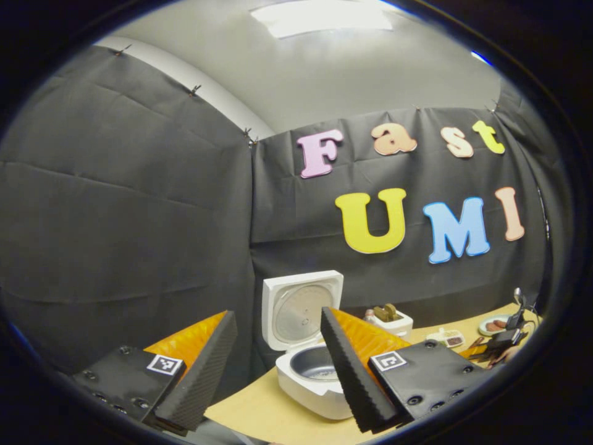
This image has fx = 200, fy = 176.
Question: Camera distance of pixel [316, 339] (inches)?
Answer: 20.8 inches

Question: Is pixel [364, 137] nearer the camera than pixel [244, 174], or is it the reverse?
Answer: pixel [364, 137]

Question: Taking depth into account, what's the distance between pixel [364, 137] and pixel [244, 174] (inches)?
Answer: 33.0 inches

Question: Where along the depth axis is pixel [242, 101], counting from the camera (inches)?
Answer: 94.5 inches

Question: Given pixel [287, 117] and pixel [245, 304], return the one farther from the camera.
Answer: pixel [287, 117]

Question: What distance is pixel [359, 117] from the camera at (inches)?
Answer: 43.7 inches

